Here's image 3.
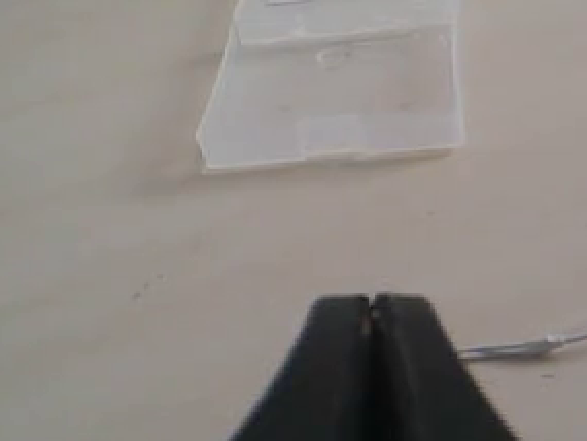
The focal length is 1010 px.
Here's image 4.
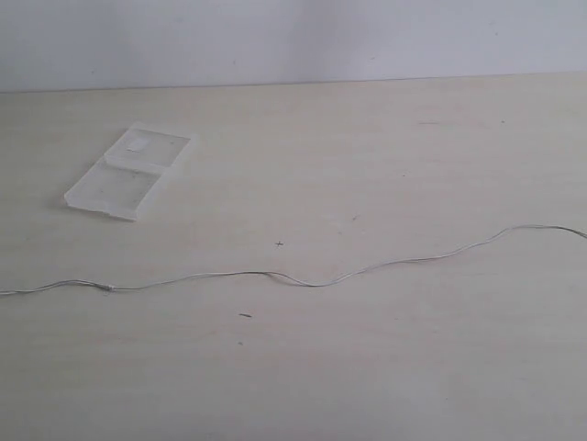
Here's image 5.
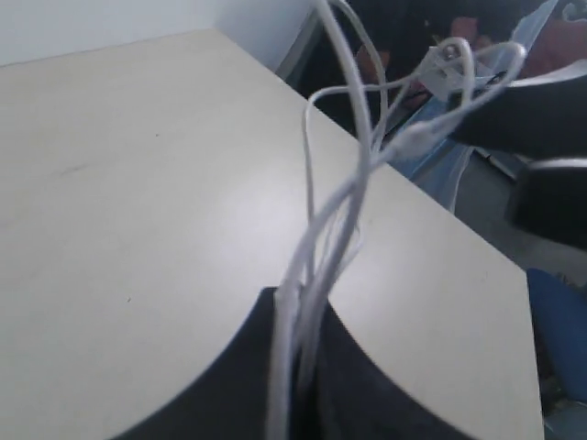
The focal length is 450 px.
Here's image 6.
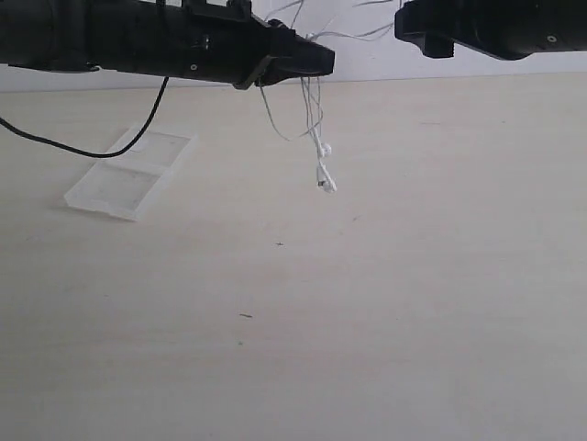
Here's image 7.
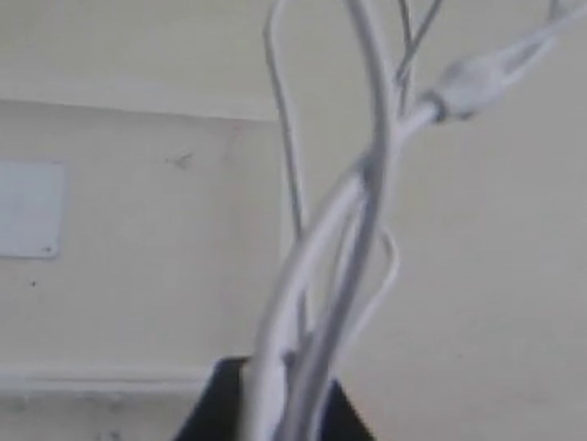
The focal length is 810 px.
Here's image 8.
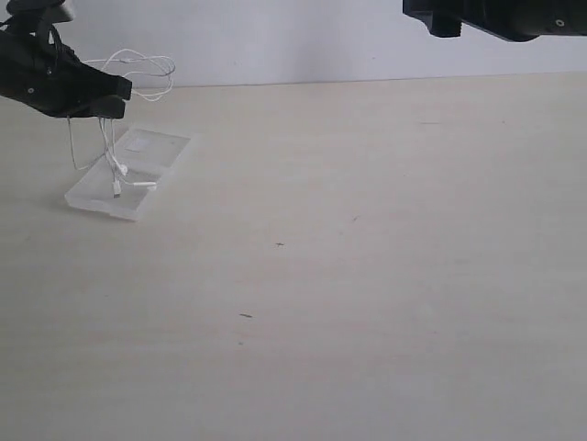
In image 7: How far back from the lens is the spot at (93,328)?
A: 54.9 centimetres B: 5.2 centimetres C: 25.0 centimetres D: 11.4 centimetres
C: 25.0 centimetres
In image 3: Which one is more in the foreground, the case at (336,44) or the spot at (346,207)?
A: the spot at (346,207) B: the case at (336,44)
A: the spot at (346,207)
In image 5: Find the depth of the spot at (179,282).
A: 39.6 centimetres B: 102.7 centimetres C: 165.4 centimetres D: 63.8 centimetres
A: 39.6 centimetres
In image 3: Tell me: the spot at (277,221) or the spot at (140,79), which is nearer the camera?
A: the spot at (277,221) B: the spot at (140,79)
A: the spot at (277,221)
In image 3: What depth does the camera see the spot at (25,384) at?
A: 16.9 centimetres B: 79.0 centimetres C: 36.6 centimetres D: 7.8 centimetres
C: 36.6 centimetres
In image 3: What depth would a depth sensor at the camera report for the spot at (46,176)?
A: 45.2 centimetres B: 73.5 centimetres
A: 45.2 centimetres
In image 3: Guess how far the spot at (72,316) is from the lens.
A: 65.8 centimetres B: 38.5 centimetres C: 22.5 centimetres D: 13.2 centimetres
B: 38.5 centimetres
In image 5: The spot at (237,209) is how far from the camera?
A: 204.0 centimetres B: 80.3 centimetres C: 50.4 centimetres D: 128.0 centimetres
C: 50.4 centimetres
